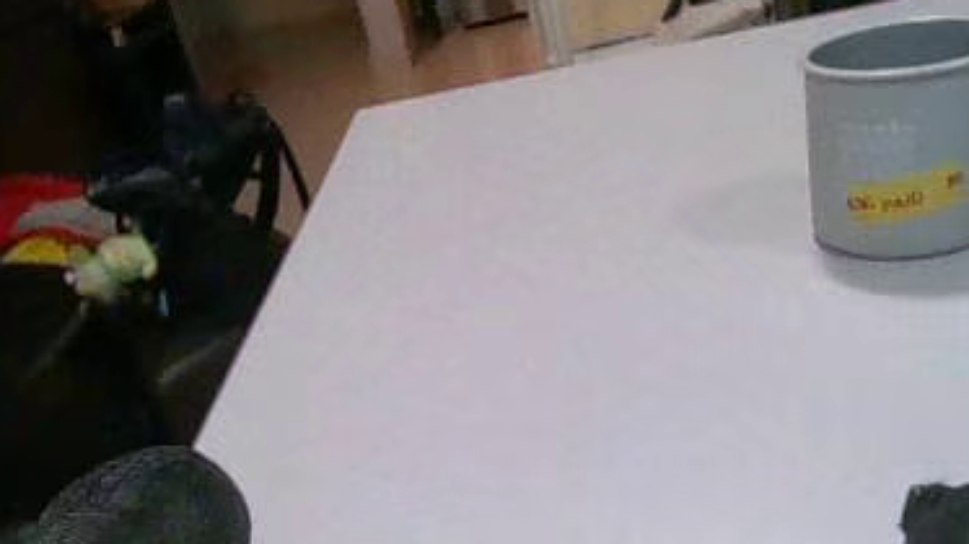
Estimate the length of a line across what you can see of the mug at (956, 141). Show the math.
Real size ≈ 9.6 cm
Opposite edges: (949, 18), (963, 246)
Size in the image = sqrt((963 - 949)^2 + (246 - 18)^2) = 228 px
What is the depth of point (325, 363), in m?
0.45
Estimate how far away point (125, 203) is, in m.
1.29
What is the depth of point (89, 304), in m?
1.26
